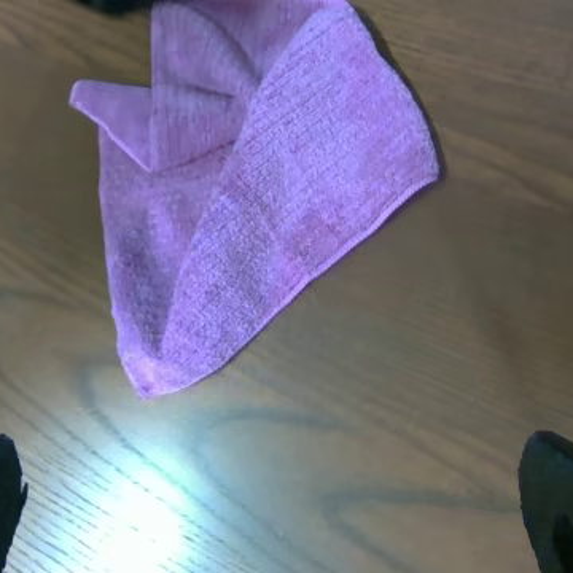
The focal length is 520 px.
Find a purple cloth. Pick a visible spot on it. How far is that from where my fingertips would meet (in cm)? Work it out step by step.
Where the fingertips would meet: at (261, 473), depth ≈ 9.5 cm
Purple cloth: at (269, 152), depth ≈ 35.7 cm
Ahead = object depth - fingertip depth = 35.7 - 9.5 = 26.2 cm
Right of the fingertips ≈ 0.5 cm
Down from the fingertips ≈ -12.6 cm
Total distance = √(ahead² + right² + down²) = √(26.2² + 0.5² + (-12.6)²) = 29.1 cm
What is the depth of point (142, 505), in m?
0.332
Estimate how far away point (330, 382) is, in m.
0.327
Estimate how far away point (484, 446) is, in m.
0.302
